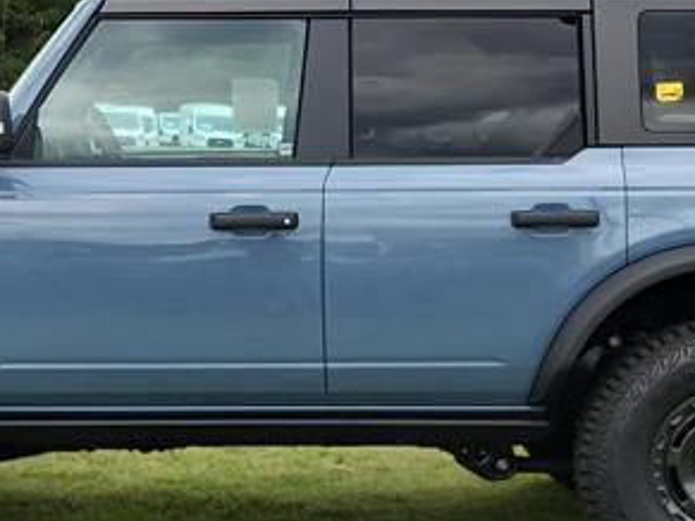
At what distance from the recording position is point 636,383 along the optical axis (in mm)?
4897

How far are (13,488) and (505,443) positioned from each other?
2.30 m

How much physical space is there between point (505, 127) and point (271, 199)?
2.50 ft

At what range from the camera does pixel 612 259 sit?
16.0ft

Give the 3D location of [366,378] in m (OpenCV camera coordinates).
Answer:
(0.06, 0.36, 4.87)

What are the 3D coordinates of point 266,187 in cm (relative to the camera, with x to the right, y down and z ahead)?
(-24, -22, 484)

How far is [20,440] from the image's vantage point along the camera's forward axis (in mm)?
4876

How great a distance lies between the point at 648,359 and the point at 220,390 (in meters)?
1.30

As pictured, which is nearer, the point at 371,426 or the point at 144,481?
the point at 371,426

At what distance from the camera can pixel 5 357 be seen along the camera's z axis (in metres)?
4.81

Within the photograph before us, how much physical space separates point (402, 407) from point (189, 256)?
0.80 m

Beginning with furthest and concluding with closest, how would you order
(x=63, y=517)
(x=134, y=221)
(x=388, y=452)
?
(x=388, y=452) → (x=63, y=517) → (x=134, y=221)

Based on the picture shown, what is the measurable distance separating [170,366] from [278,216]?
0.56 metres

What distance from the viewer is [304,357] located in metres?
4.85

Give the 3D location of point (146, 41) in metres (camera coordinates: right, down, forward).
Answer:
(-0.62, -0.68, 4.99)

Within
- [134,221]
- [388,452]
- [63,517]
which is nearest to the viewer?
[134,221]

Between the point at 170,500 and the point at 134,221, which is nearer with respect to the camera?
the point at 134,221

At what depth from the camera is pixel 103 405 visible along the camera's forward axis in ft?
16.0

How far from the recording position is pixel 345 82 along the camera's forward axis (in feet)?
16.3

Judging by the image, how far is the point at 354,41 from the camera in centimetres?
500

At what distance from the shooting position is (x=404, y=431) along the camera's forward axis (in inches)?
194

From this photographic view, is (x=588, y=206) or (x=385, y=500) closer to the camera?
(x=588, y=206)

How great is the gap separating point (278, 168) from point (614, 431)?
128cm
